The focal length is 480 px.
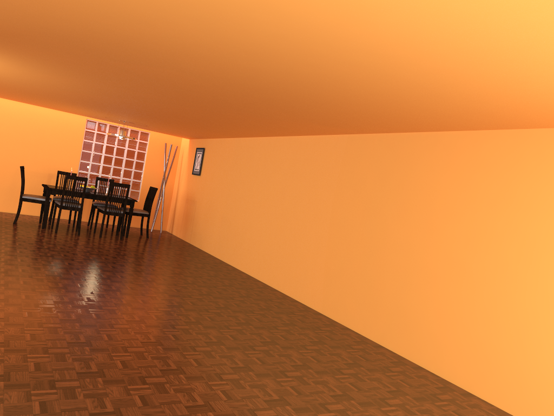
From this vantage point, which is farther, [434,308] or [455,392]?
[434,308]

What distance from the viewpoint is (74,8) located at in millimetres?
2195

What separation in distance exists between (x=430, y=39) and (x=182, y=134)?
635 cm

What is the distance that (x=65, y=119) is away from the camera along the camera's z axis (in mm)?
7859

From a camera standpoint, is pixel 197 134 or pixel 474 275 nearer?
pixel 474 275

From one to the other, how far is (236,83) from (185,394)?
1925 mm

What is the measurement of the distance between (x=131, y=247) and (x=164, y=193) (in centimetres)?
228

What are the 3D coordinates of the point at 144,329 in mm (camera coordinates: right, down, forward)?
(-884, 808, 3208)

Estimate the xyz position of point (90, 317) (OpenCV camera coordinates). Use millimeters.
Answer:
(-1267, 739, 3252)

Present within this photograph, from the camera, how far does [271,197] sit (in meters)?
5.66

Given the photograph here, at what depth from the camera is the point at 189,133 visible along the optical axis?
738cm

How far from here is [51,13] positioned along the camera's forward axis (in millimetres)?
2327

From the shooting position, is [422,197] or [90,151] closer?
[422,197]

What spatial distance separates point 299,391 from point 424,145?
6.90ft

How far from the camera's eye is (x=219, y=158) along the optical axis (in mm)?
7199

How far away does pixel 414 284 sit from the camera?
3.61 metres

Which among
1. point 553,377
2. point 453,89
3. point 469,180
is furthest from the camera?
point 469,180

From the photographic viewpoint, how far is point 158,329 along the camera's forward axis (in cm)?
325

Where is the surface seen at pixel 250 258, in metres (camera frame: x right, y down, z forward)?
(-0.33, 0.62, 5.92)

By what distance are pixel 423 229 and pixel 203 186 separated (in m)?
4.62

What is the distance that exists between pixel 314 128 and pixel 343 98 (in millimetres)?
1493

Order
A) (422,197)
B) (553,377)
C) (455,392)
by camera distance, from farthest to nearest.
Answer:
(422,197), (455,392), (553,377)

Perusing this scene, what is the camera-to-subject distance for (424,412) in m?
2.64
